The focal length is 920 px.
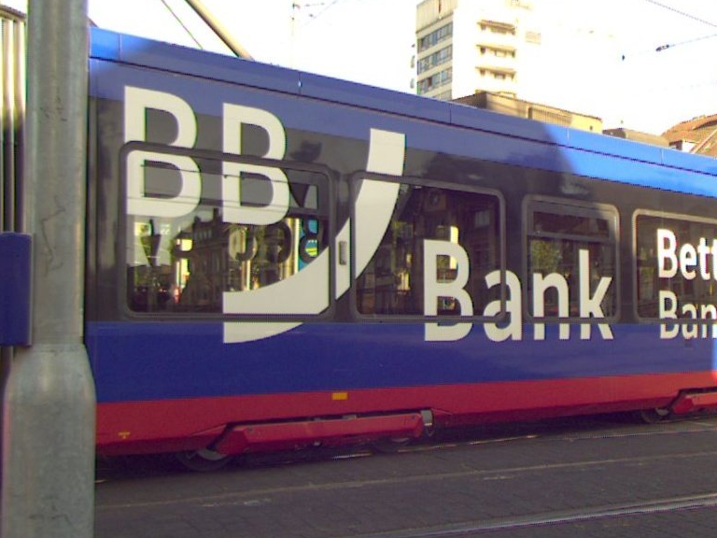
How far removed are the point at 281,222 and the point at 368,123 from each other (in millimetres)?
1343

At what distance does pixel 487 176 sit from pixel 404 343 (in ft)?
5.89

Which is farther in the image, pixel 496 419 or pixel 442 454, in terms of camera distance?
pixel 496 419

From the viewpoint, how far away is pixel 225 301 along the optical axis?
7395mm

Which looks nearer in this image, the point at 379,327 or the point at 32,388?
the point at 32,388

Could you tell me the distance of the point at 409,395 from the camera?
845cm

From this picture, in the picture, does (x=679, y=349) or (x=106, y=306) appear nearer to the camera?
(x=106, y=306)

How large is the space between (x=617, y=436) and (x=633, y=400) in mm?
1313

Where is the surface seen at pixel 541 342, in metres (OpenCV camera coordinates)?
(1.91, 0.74, 9.42)

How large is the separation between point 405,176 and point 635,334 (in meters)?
3.67

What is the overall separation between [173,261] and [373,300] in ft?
6.38

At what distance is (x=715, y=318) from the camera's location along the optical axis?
1131cm

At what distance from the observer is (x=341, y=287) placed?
8.01 m

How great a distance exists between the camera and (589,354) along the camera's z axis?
991 cm

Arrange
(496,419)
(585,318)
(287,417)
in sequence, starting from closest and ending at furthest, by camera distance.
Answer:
(287,417), (585,318), (496,419)

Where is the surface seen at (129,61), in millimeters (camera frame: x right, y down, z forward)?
(-1658, -1451, 6985)

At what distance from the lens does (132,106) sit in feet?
23.3

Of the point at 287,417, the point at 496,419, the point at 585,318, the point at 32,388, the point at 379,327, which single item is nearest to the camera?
the point at 32,388

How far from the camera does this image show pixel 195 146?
722cm

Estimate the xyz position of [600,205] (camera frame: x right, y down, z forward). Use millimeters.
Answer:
(2697, -674, 10041)

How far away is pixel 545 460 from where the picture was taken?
7890 mm

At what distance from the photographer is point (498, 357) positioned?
29.8 ft

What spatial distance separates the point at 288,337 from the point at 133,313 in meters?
1.29
